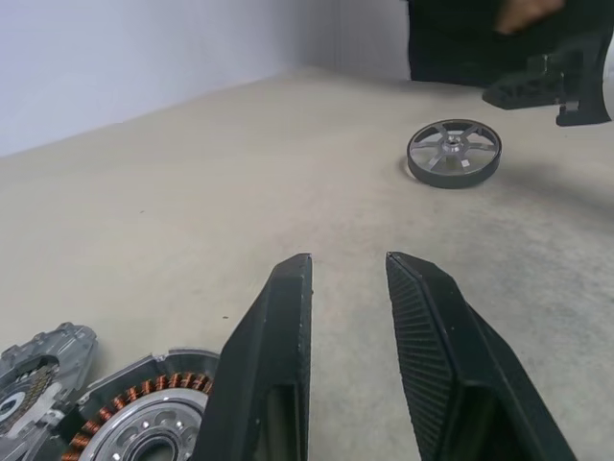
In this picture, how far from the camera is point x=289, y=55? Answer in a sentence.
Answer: Point x=289, y=55 is at a depth of 83.9 centimeters.
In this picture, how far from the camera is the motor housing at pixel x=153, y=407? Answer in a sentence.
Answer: The motor housing at pixel x=153, y=407 is at a depth of 15.4 centimeters.
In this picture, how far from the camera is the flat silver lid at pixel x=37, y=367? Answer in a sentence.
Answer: The flat silver lid at pixel x=37, y=367 is at a depth of 18.1 centimeters.
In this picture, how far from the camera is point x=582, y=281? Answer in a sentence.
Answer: Point x=582, y=281 is at a depth of 22.1 centimeters.
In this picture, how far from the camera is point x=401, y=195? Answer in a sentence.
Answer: Point x=401, y=195 is at a depth of 32.1 centimeters.
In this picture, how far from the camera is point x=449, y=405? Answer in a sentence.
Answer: Point x=449, y=405 is at a depth of 6.1 centimeters.
